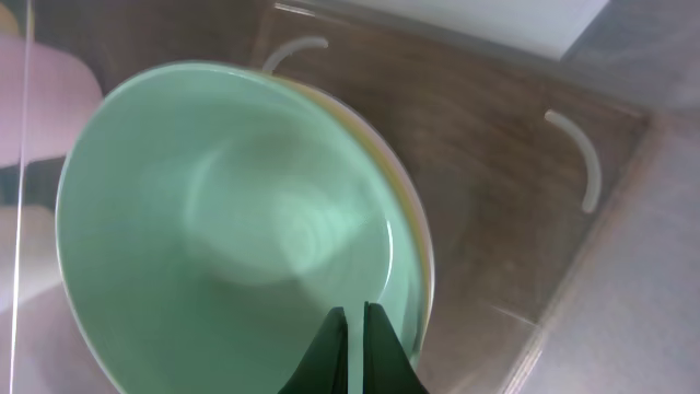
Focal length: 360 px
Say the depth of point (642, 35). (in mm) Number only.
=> 114
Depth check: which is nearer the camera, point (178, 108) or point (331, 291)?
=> point (178, 108)
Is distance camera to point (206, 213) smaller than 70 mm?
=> no
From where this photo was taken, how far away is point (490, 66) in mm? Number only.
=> 132
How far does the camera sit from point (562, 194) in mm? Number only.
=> 129
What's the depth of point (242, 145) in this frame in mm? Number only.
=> 139
